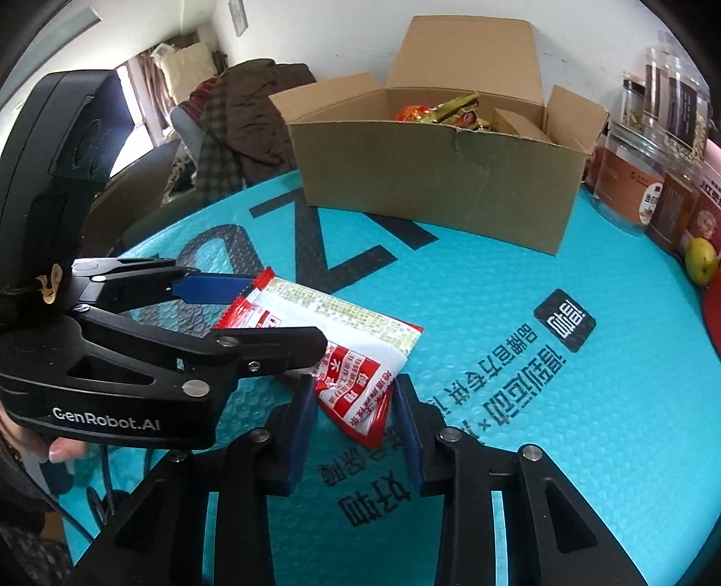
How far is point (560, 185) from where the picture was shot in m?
0.131

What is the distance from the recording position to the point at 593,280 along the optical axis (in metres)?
0.152

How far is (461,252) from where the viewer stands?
18.6 centimetres

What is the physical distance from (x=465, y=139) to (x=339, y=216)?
0.130m

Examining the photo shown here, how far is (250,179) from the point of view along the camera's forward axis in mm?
678

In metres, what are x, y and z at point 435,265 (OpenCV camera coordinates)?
(0.053, -0.029, 0.181)

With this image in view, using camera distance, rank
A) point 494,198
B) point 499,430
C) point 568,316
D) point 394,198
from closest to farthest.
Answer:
1. point 499,430
2. point 568,316
3. point 494,198
4. point 394,198

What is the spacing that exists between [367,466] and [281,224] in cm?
21.5

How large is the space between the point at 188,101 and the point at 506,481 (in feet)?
3.143

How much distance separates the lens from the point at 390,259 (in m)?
0.190

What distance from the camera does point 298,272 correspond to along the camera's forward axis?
0.643 feet

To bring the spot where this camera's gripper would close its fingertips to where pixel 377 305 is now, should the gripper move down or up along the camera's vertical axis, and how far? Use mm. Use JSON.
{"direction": "up", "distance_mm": 38}

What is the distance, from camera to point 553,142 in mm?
200

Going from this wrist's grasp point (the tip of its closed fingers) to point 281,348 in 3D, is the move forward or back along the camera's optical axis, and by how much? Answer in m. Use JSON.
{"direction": "back", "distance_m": 0.028}

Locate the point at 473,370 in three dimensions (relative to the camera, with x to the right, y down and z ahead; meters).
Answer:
(0.059, 0.032, 0.129)

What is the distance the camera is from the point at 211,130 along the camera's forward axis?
560mm

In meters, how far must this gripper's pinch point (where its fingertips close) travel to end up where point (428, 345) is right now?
0.043

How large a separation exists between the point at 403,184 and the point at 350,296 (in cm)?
9.7

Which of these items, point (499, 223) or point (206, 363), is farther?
point (499, 223)

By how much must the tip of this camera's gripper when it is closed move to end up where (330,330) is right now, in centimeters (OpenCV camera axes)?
(-1.3, -2.6, 0.2)

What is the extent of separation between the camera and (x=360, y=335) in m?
0.125

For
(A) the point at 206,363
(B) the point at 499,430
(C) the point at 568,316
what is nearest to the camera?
(A) the point at 206,363

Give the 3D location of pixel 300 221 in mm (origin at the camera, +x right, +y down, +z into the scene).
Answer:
(-51, -79, 243)

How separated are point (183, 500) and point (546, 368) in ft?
0.538

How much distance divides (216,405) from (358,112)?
34.3cm

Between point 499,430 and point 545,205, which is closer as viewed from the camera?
point 499,430
